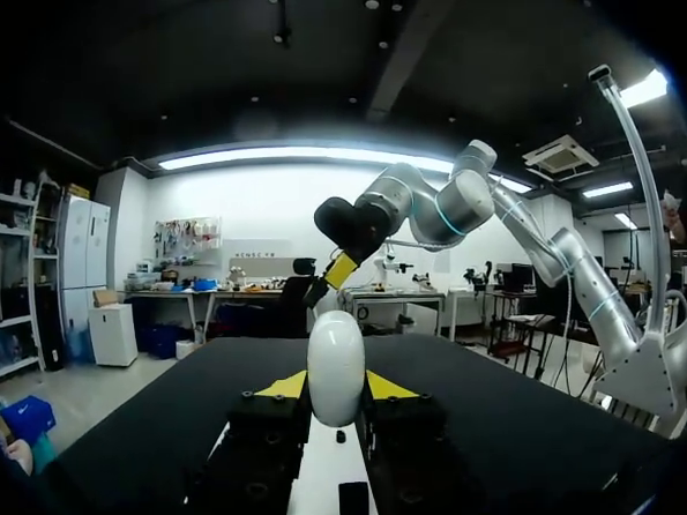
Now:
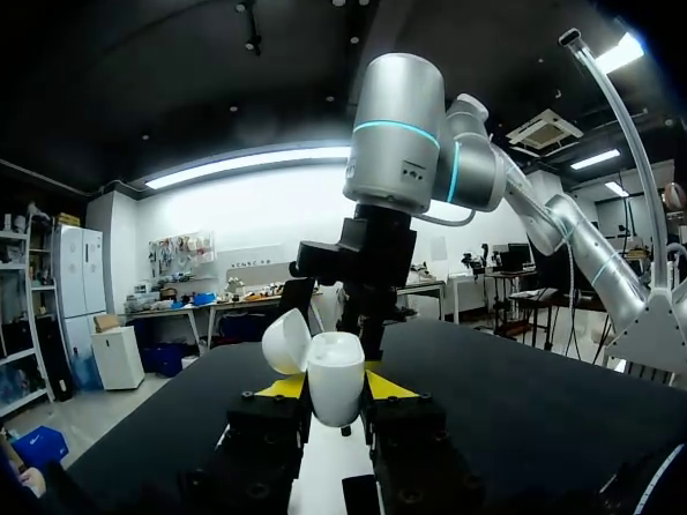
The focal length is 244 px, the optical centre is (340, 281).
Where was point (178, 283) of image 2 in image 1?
[180, 266]
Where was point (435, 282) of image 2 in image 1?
[436, 294]
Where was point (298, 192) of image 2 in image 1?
[310, 189]
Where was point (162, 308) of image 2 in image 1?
[162, 290]
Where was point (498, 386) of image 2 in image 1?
[486, 409]
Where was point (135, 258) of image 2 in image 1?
[140, 236]
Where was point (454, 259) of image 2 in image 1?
[456, 273]
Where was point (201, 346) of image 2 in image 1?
[197, 332]
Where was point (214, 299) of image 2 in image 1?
[214, 286]
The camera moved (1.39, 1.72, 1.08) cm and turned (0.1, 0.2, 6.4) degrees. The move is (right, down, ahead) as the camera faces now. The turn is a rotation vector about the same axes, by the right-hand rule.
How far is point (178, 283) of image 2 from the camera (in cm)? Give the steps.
In image 1: (180, 266)
Lens distortion: too large to triangulate
Estimated depth ≈ 286.5 cm
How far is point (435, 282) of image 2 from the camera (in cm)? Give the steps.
In image 1: (436, 294)
Lens distortion: small
Without the rotation = (436, 294) rotated by (-0.1, -0.2, -6.4) degrees = (436, 284)
Disparity in y = 284 - 282 = 2 px, too small to triangulate
Estimated depth ≈ 235.3 cm
